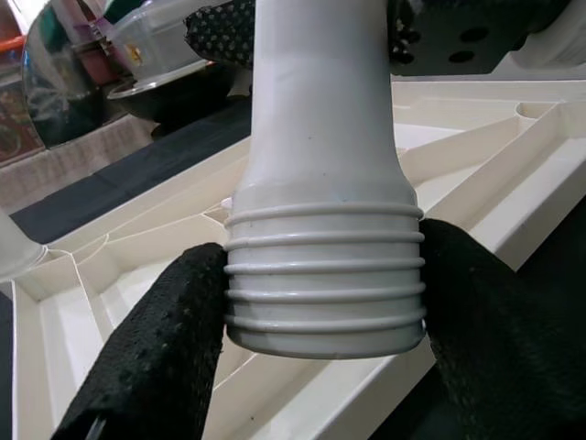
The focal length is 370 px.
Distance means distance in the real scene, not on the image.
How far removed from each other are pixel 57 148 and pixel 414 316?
1104mm

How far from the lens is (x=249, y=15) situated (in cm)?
14.0

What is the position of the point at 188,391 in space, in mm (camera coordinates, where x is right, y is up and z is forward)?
(-19, -31, 67)

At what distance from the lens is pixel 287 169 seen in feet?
0.277

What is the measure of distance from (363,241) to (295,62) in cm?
5.0

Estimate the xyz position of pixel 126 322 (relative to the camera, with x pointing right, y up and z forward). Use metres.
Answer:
(-0.031, -0.019, 0.068)

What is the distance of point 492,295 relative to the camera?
0.067m

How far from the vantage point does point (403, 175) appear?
0.089 m

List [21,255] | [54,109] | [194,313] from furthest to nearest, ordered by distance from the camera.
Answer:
[54,109], [21,255], [194,313]

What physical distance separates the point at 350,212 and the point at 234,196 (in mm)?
31

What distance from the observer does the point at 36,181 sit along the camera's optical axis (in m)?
0.953

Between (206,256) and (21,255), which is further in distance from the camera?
(21,255)

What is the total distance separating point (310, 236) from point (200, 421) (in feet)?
0.142

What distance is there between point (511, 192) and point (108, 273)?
0.337 meters

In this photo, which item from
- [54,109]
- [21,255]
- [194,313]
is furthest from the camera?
[54,109]

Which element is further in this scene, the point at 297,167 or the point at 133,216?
the point at 133,216

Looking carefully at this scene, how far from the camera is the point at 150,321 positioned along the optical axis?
67 millimetres

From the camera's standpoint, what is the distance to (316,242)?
75 millimetres

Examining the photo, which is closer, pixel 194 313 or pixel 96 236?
pixel 194 313

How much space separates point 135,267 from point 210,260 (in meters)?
0.292

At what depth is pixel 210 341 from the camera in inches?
3.06

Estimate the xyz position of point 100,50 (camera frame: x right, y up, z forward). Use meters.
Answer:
(-0.515, 0.447, 0.986)

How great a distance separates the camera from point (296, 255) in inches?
3.01
